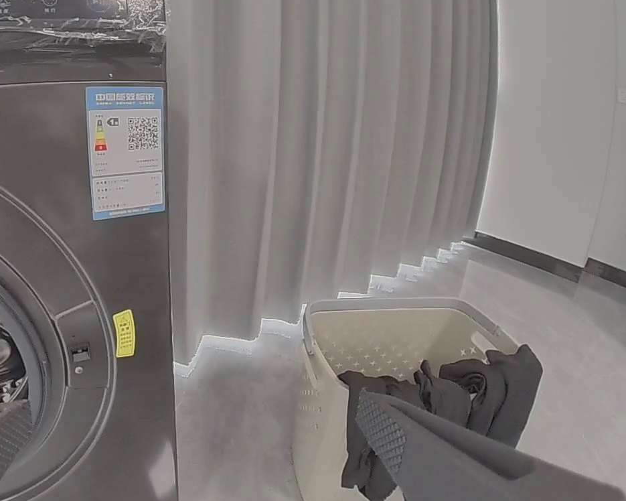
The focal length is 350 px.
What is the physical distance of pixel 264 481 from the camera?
659 mm

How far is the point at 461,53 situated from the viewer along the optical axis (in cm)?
157.1

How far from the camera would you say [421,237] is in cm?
174.5

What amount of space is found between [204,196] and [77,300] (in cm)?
61.3

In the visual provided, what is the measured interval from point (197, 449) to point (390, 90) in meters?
1.243

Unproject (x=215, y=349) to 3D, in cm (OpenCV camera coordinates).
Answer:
(-28.8, 31.4, 103.8)

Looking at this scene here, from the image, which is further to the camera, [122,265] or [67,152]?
[122,265]

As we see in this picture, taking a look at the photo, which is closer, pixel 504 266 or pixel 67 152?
pixel 67 152

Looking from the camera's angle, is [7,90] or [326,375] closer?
[7,90]

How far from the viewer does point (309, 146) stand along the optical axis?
3.272 ft

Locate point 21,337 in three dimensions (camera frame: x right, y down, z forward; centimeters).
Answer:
(-25.1, 8.6, 23.2)

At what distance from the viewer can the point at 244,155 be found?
0.870 m

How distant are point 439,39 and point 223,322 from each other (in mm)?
1459

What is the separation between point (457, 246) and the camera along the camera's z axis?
232.5cm

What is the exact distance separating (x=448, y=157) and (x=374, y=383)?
1526mm

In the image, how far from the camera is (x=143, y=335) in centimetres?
31.7

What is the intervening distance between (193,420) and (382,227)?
1.077m

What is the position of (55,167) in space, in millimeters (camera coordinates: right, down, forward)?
(-191, -64, 209)

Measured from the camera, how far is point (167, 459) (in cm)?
40.4

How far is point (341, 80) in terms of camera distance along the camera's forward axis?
1.055 metres

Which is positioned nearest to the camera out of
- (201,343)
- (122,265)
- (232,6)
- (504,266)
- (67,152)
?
(67,152)

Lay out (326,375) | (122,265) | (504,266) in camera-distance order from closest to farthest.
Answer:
(122,265) → (326,375) → (504,266)

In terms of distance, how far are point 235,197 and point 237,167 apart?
0.084m
